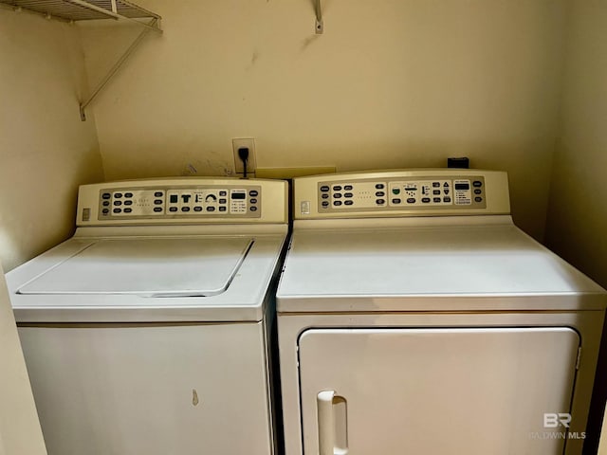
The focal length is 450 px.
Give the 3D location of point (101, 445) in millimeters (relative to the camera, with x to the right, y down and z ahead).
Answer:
(-507, 548, 1134)

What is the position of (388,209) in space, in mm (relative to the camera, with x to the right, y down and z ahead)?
(282, -58, 1504)

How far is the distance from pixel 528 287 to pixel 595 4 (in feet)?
3.06

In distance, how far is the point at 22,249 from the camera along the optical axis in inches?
52.8

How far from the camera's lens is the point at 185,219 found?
4.97ft

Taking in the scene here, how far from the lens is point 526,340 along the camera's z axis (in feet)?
3.35

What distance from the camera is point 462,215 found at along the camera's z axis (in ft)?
4.90

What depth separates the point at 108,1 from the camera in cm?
130

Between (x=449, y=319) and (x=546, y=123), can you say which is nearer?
(x=449, y=319)

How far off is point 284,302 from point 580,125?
1142 millimetres

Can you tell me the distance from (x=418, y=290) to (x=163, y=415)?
68cm

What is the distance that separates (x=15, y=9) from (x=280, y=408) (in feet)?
4.56

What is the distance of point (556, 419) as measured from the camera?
3.57ft

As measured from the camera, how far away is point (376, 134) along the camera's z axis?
5.50 feet

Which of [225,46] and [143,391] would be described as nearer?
[143,391]

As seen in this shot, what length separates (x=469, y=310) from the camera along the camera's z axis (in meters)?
1.01

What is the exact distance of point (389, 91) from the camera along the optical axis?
5.33 feet

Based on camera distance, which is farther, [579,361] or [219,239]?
[219,239]

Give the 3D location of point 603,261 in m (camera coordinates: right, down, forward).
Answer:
(0.88, 0.10, 1.32)

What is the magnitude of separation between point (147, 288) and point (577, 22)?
5.05 feet

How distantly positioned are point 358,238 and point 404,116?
530mm
